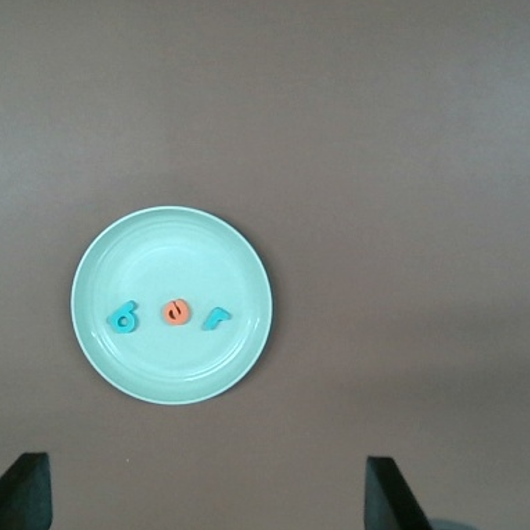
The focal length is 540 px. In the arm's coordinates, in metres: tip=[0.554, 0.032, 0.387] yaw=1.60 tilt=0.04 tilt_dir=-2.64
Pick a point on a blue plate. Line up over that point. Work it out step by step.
Blue plate: pixel (159, 256)
Where the gripper would land: (241, 301)
Error right in the image ~ -0.083 m
Error up in the image ~ 0.046 m
Image right, in the arm's axes = (cos(yaw), sin(yaw)) = (cos(1.60), sin(1.60)) = (-0.029, 1.000)
Image up, in the arm's axes = (-sin(yaw), cos(yaw)) = (-1.000, -0.029)
Move = error right * image right + error up * image up = -0.083 * (-0.029, 1.000) + 0.046 * (-1.000, -0.029) = (-0.044, -0.084) m
Target = tip + move = (0.554, 0.032) + (-0.044, -0.084) = (0.510, -0.052) m
Length of the move = sqrt((-0.044)**2 + (-0.084)**2) = 0.095 m
Lined up before moving (within 0.02 m)? 0.095 >= 0.02, so no
